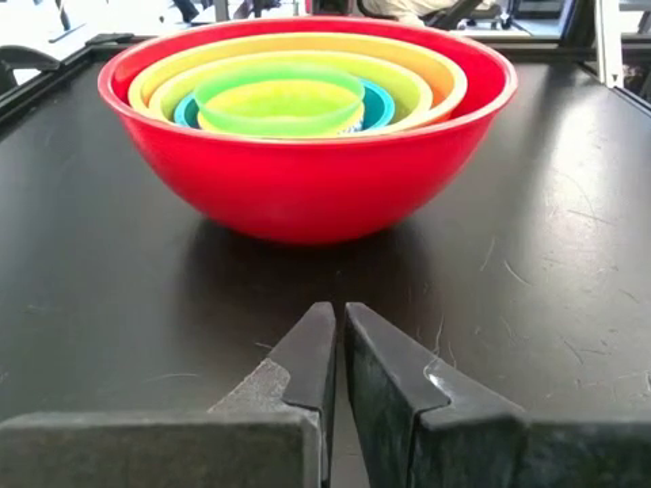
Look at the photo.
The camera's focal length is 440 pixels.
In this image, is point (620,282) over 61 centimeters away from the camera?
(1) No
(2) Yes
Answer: (1)
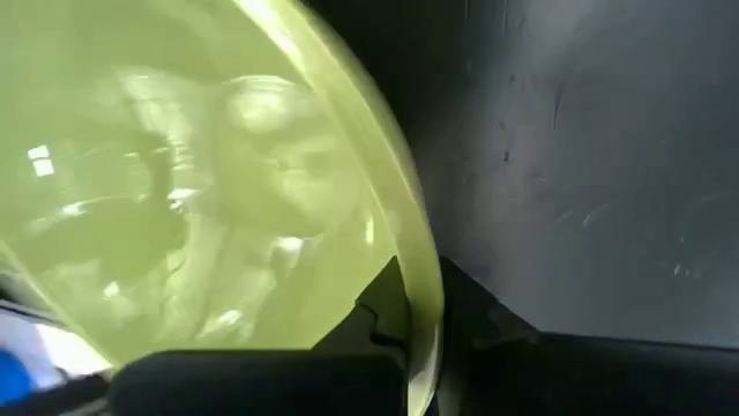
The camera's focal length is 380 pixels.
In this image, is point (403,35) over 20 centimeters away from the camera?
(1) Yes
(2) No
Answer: (2)
